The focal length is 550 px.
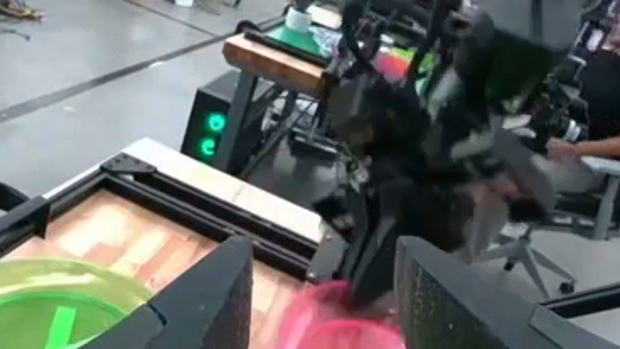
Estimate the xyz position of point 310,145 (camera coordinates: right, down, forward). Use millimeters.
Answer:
(-1, -139, 2643)

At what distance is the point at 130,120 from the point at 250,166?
0.926m

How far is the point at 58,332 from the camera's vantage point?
0.319m

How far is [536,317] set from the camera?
0.239 ft

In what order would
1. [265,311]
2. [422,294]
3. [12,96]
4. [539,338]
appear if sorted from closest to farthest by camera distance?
[539,338], [422,294], [265,311], [12,96]

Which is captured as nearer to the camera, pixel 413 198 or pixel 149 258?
pixel 413 198

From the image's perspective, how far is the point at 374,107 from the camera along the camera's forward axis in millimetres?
341

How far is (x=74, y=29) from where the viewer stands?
3.680m

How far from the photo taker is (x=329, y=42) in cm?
192.6

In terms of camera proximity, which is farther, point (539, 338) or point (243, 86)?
point (243, 86)

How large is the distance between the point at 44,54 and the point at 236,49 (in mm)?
2048

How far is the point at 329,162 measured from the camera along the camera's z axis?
2.698m

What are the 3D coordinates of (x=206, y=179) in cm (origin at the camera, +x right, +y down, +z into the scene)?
(-16.0, 0.8, 83.1)

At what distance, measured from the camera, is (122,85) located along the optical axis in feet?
10.324

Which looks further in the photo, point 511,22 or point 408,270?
point 511,22

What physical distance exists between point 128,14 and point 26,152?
7.880ft

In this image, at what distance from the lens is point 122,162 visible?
0.771 meters

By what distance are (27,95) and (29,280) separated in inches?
105.85

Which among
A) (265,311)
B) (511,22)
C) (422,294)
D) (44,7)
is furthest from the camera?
(44,7)

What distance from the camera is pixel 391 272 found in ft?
1.118

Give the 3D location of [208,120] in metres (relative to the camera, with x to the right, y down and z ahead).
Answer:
(-0.414, -0.218, 2.179)

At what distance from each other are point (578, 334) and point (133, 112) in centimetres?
301.9

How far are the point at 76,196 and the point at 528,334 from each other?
0.683 meters
